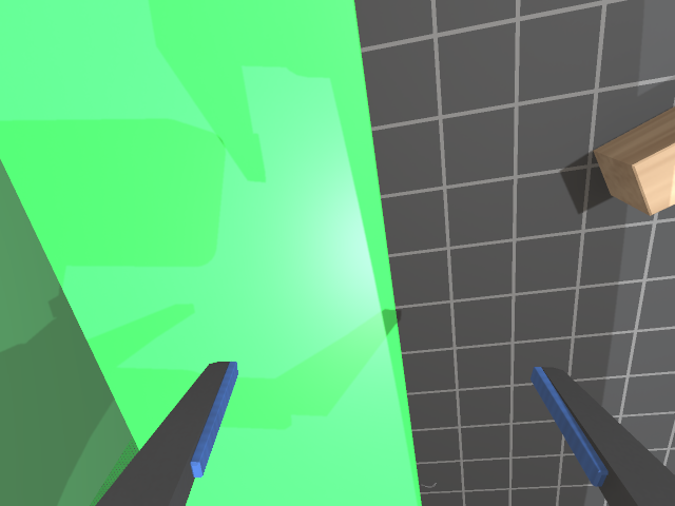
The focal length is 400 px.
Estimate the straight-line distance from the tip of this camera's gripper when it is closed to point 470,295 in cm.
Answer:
7.4

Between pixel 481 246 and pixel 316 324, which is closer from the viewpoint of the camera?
pixel 481 246

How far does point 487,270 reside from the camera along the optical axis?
150mm

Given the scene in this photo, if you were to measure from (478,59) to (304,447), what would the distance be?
0.187 m

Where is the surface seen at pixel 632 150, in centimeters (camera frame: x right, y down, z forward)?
(8.6, -3.0, 11.6)

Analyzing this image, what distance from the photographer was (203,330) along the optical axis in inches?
6.78

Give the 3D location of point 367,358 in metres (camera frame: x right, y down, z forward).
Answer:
(0.013, 0.046, 0.173)

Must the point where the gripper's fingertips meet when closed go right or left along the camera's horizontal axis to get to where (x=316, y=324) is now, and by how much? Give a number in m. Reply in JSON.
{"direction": "left", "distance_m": 0.020}

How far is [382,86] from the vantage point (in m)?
0.125

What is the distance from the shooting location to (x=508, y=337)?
0.163m

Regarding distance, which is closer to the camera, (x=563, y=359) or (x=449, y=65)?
(x=449, y=65)

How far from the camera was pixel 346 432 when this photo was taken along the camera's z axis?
7.64 inches

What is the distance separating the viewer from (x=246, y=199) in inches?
5.70

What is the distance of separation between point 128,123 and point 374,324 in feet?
0.388

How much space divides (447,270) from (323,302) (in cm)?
5.1

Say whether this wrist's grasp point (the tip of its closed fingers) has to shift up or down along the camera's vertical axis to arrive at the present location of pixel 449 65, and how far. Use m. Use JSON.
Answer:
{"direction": "up", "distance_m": 0.085}

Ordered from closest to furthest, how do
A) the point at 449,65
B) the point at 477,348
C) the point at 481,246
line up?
the point at 449,65
the point at 481,246
the point at 477,348

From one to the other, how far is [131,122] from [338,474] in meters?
0.191

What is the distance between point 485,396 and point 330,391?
0.070m

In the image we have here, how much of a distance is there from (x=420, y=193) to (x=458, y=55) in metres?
0.044

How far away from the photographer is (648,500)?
0.207 ft

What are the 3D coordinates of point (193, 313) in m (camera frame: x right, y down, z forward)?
(-0.061, 0.026, 0.169)

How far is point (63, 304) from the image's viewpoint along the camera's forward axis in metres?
0.513

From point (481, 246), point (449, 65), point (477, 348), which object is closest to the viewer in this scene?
point (449, 65)

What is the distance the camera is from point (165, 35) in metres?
0.123

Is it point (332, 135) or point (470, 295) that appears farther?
point (470, 295)

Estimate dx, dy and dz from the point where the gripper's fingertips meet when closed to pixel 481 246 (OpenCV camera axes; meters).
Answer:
(0.042, -0.031, 0.051)
